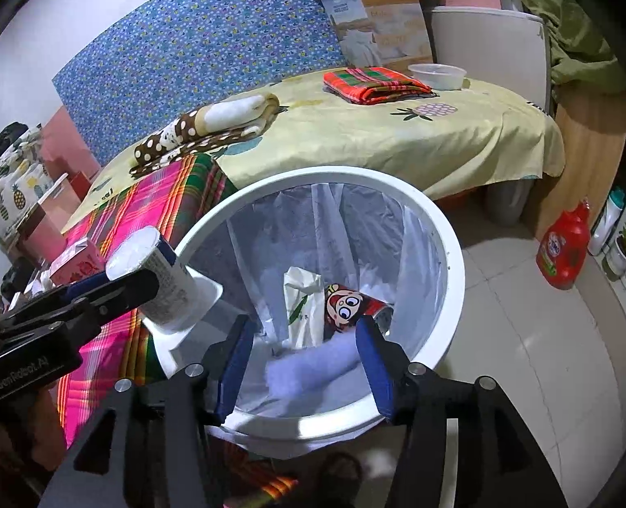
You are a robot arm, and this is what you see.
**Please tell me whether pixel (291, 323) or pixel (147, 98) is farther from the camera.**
pixel (147, 98)

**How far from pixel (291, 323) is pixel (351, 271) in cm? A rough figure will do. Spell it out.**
ten centimetres

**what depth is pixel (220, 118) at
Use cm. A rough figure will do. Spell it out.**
fifty-seven centimetres

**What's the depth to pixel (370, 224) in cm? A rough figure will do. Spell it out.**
twenty-six centimetres

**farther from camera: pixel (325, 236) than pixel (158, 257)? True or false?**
true

